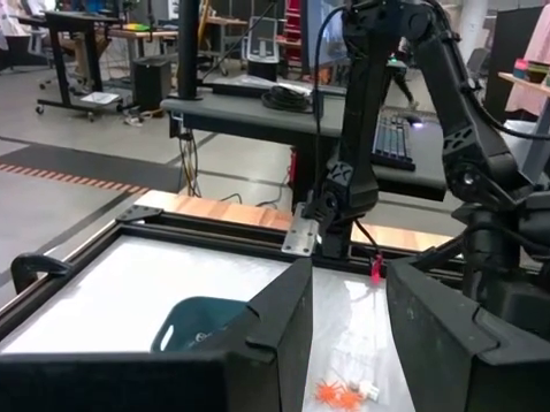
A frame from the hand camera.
How much does the wrist need to advance for the fingertips to be even with the orange spider near x=328, y=390? (in m) Round it. Tell me briefly.
About 0.22 meters along the axis.

For pointing straight at the orange spider near x=328, y=390, is the needed shift up or down in the camera frame? Tell me briefly.
Down, in the image.

